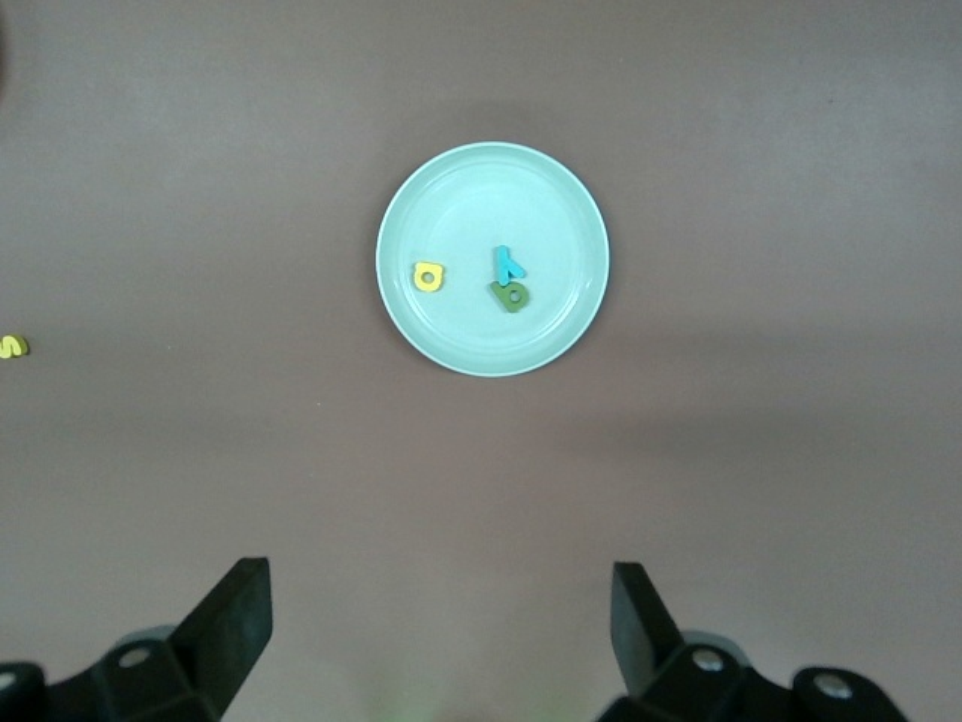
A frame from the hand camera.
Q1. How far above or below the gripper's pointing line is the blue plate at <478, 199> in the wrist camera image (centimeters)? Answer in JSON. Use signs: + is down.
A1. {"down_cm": -16.1}

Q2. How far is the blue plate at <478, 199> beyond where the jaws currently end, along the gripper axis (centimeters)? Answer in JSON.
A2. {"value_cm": 35.8}

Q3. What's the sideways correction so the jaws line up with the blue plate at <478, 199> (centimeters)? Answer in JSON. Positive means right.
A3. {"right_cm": 0.9}

